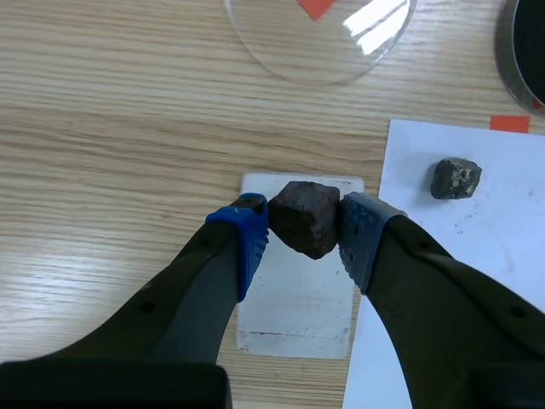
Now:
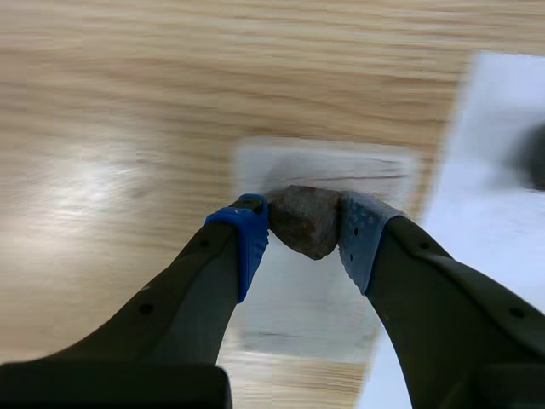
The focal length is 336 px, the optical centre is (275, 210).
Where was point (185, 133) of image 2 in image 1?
[208, 171]
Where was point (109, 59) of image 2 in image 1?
[162, 121]
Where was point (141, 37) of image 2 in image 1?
[186, 109]
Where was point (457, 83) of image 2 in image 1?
[385, 137]
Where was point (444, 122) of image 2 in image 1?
[381, 161]
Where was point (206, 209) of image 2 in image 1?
hidden
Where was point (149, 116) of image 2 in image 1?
[184, 159]
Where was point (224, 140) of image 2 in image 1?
[235, 175]
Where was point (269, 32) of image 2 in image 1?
[268, 107]
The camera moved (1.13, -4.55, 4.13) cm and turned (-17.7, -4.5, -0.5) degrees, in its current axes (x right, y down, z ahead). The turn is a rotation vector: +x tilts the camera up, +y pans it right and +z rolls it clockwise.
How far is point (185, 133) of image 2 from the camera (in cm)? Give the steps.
Match in image 1: (208, 171)
Lens distortion: small
Without the rotation = (208, 171) rotated by (17.7, 4.5, 0.5) degrees = (231, 59)
Shift in y = 59 - 133 = -74 px
Pixels from centre = 59 - 210 = -151 px
Depth = (focal length * move down - pixels from centre * move ahead) / shift = (336 * (-4.55) - (-151) * 4.13) / (-74) = (-1528.8 - (-623.63)) / (-74) = -905.17 / (-74) = 12.2 cm
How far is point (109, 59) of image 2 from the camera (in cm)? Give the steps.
Match in image 1: (162, 121)
Lens distortion: small
Without the rotation = (162, 121) rotated by (17.7, 4.5, 0.5) degrees = (178, -1)
Shift in x = 178 - 109 = 69 px
Pixels from centre = 178 - 275 = -97 px
Depth = (focal length * move right - pixels from centre * move ahead) / shift = (336 * 1.13 - (-97) * 4.13) / 69 = (379.68 - (-400.61)) / 69 = 780.29 / 69 = 11.3 cm
